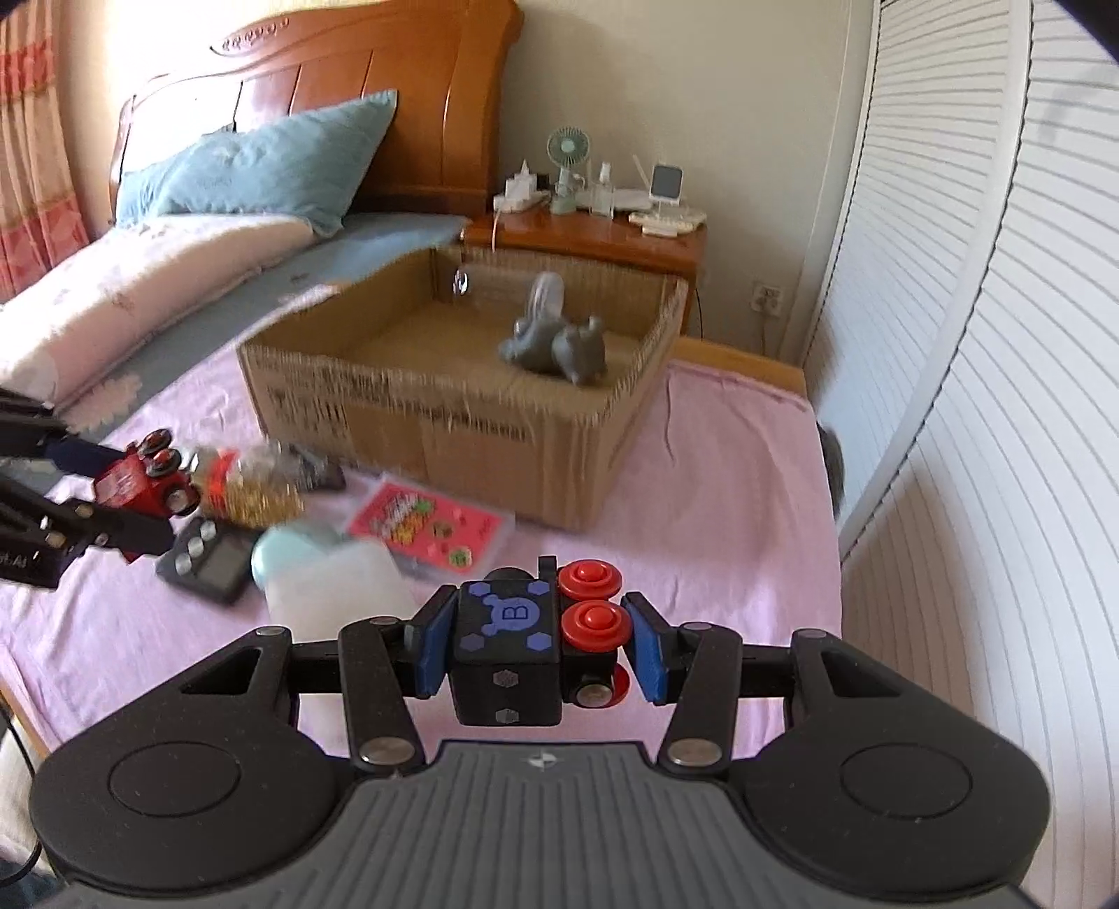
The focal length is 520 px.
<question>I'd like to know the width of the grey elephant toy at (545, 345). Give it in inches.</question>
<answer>Around 1.7 in.</answer>
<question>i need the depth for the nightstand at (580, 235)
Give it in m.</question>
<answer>Around 0.944 m.</answer>
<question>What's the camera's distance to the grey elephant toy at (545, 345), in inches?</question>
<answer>Around 14.4 in.</answer>
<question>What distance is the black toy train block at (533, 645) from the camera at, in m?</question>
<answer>Around 0.116 m.</answer>
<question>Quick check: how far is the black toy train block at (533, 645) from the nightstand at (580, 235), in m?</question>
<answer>Around 0.980 m.</answer>
